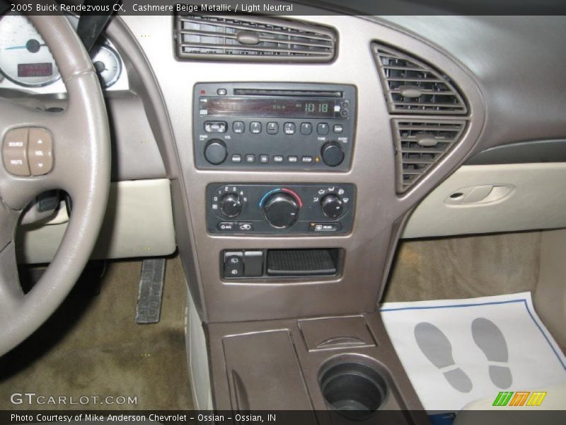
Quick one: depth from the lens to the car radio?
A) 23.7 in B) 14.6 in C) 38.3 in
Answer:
C
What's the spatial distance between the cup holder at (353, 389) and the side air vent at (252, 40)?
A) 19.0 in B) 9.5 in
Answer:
A
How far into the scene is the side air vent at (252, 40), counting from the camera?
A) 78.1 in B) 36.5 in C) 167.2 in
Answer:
B
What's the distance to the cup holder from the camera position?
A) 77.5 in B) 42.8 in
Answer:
B
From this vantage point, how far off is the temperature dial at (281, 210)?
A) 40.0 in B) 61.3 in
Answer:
A
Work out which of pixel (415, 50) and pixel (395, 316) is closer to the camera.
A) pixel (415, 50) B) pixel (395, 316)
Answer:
A
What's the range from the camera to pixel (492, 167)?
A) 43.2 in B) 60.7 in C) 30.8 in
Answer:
A
